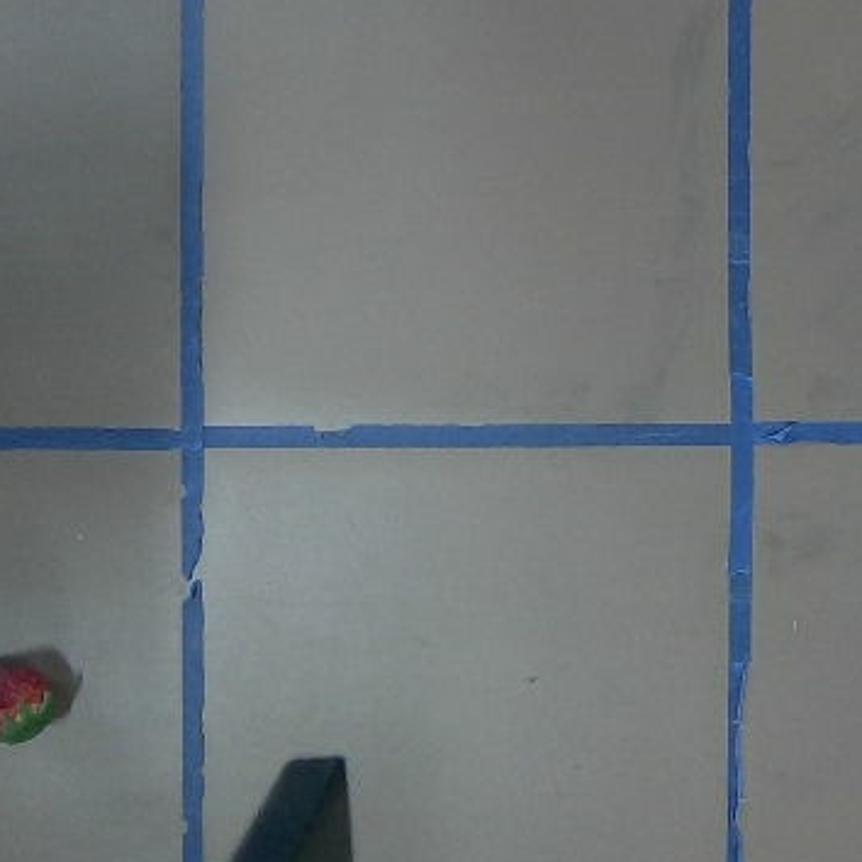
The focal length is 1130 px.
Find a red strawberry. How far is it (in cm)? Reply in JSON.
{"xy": [15, 697], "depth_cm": 48.1}
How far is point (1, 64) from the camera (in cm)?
49.9
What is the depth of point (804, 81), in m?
0.496
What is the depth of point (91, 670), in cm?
50.3
